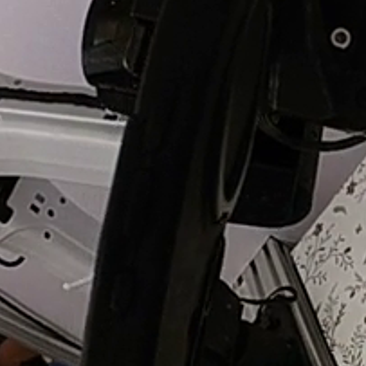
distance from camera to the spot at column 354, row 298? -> Approximately 584 mm.
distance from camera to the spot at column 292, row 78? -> Approximately 170 mm.
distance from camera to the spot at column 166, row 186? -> Approximately 96 mm.
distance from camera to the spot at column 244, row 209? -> Approximately 344 mm.
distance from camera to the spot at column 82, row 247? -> Approximately 493 mm.
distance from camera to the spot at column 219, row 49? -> Approximately 96 mm.
